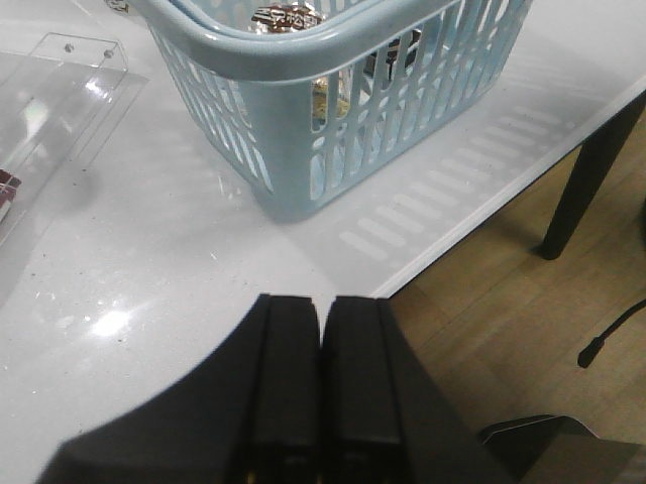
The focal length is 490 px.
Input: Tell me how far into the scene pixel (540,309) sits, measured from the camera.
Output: 1158mm
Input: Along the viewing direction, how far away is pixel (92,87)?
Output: 494mm
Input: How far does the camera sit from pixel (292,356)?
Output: 89mm
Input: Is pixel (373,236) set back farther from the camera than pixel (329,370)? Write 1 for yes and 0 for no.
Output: 1
